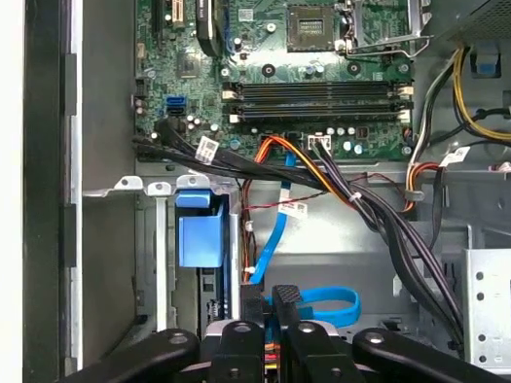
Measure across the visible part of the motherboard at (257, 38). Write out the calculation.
Physical size ~ 22.1 cm
Edge pixels: (137, 38), (390, 38)
Size in the image = 390 - 137 = 253 px
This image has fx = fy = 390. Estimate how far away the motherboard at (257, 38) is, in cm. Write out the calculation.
Depth = focal length * physical size / size in the image = 390 * 22.1 / 253 = 34.1 cm
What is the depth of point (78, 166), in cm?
19.4
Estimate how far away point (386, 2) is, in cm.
33.8
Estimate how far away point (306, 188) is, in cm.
30.2
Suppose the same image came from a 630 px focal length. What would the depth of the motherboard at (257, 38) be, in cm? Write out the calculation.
Depth = focal length * physical size / size in the image = 630 * 22.1 / 253 = 55.0 cm
